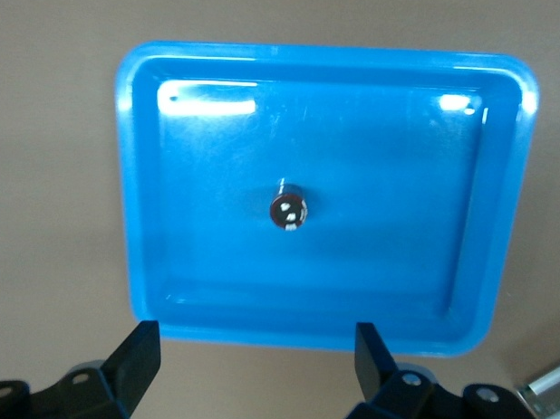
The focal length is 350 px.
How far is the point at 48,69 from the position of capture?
1.001 feet

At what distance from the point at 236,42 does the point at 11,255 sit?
0.306m

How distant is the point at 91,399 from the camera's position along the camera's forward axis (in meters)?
0.093

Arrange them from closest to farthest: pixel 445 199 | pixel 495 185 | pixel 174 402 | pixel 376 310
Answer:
1. pixel 495 185
2. pixel 445 199
3. pixel 376 310
4. pixel 174 402

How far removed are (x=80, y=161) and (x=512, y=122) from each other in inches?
14.75

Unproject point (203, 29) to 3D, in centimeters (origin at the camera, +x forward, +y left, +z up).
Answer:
(29.4, 6.4, 15.1)

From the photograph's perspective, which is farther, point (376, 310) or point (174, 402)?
point (174, 402)

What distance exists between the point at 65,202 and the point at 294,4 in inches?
10.84

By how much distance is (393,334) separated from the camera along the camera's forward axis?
33.5cm

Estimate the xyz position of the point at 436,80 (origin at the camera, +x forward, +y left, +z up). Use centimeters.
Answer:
(28.3, -12.6, 10.5)

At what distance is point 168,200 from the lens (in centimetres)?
33.1

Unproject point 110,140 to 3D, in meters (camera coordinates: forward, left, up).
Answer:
(0.319, 0.155, 0.063)

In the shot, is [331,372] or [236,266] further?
[331,372]

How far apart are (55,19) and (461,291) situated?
1.427 ft

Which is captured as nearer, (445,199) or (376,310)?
(445,199)

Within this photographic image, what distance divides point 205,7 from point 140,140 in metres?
0.123

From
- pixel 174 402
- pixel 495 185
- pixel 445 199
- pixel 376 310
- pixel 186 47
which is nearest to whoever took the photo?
pixel 186 47

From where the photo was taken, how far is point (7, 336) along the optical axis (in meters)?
0.374

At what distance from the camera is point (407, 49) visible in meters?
0.292

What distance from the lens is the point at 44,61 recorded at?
30.3 cm

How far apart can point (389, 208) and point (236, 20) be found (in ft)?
0.695

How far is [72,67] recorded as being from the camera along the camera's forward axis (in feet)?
0.998

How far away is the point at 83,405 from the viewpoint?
3.51 inches
